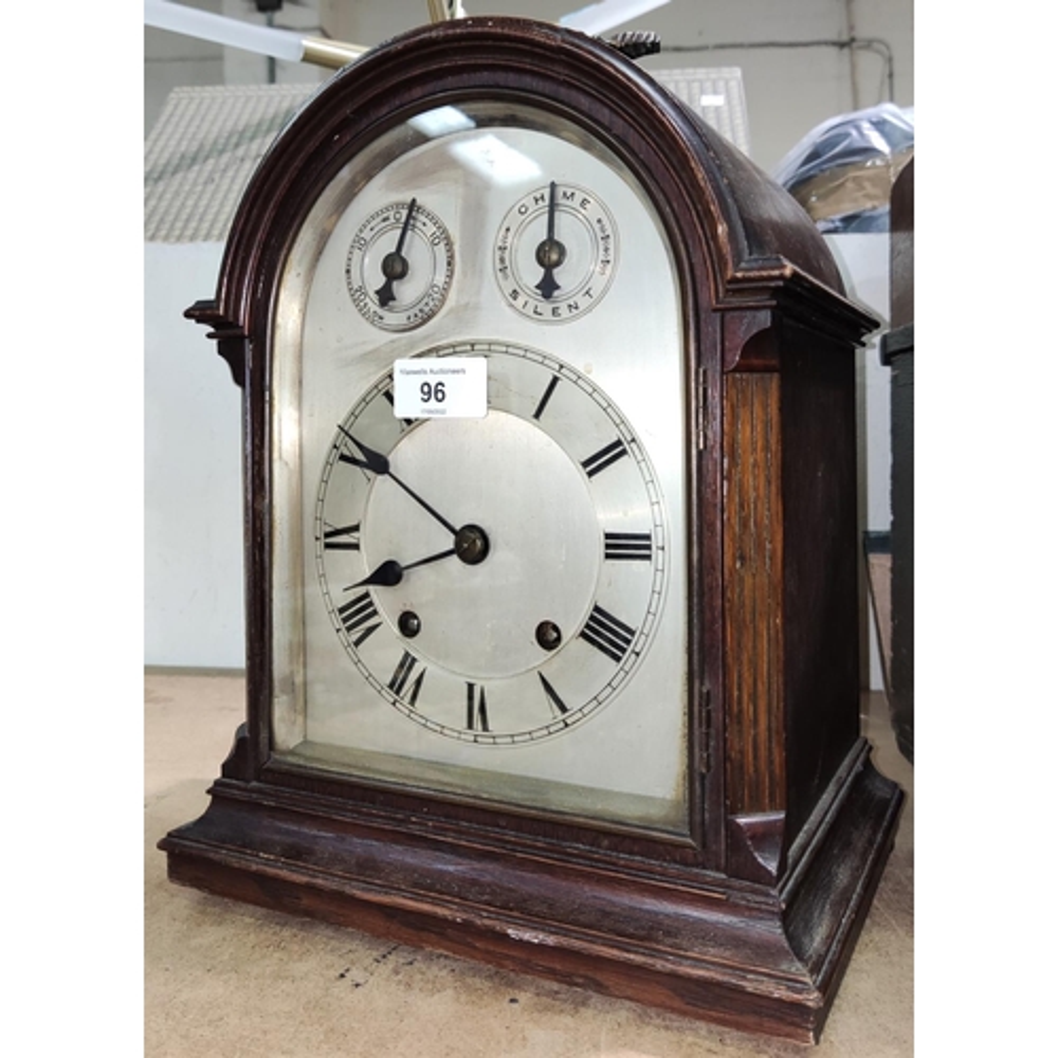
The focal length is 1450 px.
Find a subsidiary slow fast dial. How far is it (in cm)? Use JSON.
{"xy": [400, 265], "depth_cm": 55.3}
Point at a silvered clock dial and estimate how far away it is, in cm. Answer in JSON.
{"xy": [504, 502], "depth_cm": 54.0}
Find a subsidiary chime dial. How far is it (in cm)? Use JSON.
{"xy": [555, 252], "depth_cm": 52.8}
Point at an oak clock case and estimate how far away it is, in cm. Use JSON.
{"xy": [542, 536], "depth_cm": 53.4}
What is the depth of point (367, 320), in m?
0.562
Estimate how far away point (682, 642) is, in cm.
51.4
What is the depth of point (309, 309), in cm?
57.2
